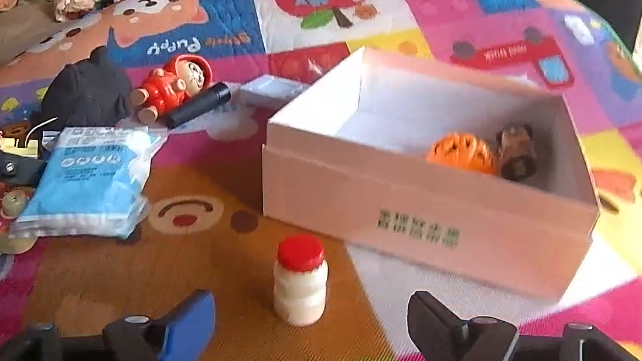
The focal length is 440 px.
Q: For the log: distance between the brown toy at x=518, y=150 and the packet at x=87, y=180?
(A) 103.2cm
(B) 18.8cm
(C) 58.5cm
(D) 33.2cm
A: D
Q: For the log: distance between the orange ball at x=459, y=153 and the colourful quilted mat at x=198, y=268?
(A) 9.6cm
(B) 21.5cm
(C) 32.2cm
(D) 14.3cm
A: B
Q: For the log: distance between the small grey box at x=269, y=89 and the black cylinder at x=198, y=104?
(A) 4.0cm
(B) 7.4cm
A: B
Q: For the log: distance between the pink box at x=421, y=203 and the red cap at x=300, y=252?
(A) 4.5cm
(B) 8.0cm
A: B
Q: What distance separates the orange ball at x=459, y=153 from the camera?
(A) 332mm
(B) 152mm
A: A
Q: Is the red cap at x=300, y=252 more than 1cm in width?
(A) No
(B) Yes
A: B
